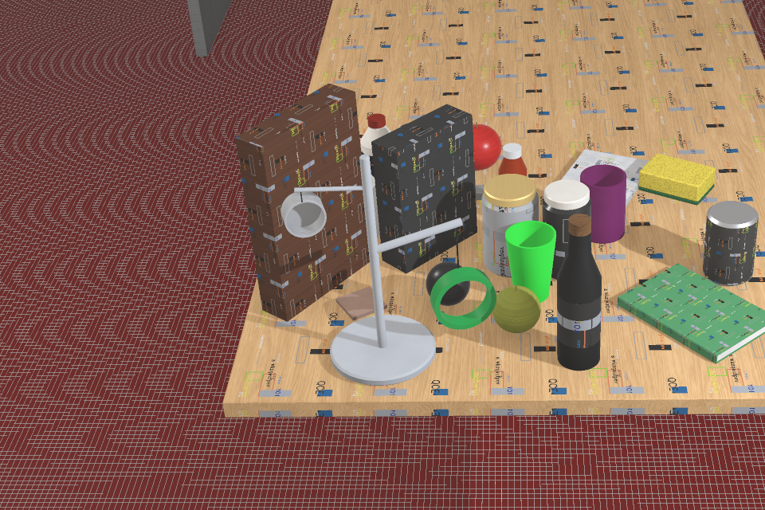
Tell me the distance from the viewpoint to the tile seen at (358, 304). In centimeters, please. No need to be exact. Number only. -> 197
What is the Euclidean distance between the bottle seen at (578, 300) and the surface at (586, 321), in centimeters? No need to be exact. Number only. -> 4
How far back from the lens is the surface at (674, 178), in centimeters? No need to be exact. Number only. -> 214
Judging from the image, how far is the cup seen at (531, 256) from the tile seen at (358, 304), in centimeters? No need to be exact. Number only. -> 28
Can you tell how far the cup seen at (531, 256) is from the camera, in centimeters? No need to be exact. Number only. -> 189
